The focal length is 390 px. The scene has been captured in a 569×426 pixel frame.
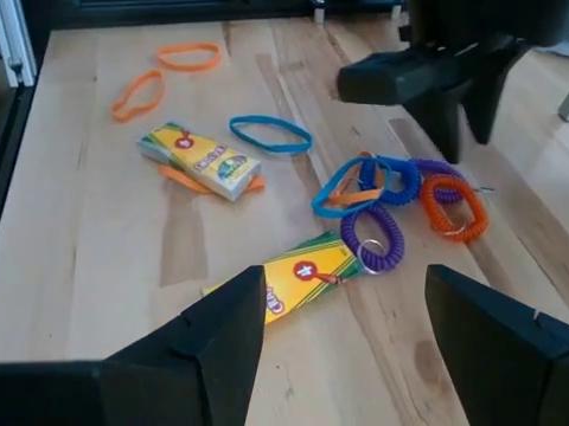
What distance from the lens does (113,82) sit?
1.279 feet

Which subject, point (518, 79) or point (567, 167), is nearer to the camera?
point (567, 167)

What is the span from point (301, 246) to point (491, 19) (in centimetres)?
18.1

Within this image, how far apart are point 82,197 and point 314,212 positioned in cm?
17.3

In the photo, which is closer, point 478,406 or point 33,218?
point 478,406

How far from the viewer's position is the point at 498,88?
270 mm

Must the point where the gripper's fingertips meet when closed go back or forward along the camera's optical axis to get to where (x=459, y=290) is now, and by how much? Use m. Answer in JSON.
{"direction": "back", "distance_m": 0.024}

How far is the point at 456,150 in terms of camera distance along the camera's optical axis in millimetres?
274

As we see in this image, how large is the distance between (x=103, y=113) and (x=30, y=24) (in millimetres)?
168

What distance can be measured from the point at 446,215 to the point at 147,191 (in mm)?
230

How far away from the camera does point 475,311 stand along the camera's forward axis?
75 millimetres

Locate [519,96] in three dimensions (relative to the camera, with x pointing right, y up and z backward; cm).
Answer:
(25.6, 12.7, -39.3)

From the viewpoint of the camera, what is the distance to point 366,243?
0.270 m

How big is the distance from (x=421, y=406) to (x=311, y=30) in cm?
42.9

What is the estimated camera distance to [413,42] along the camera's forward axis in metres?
0.250

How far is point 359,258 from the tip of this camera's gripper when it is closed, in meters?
0.151

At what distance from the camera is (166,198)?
0.975ft

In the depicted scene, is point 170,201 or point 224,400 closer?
point 224,400

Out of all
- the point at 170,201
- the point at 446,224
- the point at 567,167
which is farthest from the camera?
the point at 567,167

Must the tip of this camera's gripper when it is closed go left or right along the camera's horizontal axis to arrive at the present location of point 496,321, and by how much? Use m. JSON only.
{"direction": "right", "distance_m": 0.020}

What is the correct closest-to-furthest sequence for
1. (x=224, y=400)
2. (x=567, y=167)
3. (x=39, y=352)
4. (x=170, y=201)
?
(x=224, y=400) < (x=39, y=352) < (x=170, y=201) < (x=567, y=167)

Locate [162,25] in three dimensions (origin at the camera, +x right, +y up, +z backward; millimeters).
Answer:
(-143, 223, -465)

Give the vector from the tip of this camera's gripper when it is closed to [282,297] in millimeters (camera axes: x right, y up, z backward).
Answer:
(-21, -33, -124)

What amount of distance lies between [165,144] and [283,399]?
20.9 cm

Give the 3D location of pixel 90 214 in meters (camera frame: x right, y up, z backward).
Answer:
(-0.138, -0.001, -0.286)

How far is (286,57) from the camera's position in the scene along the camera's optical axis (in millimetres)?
429

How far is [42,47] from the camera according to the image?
426 millimetres
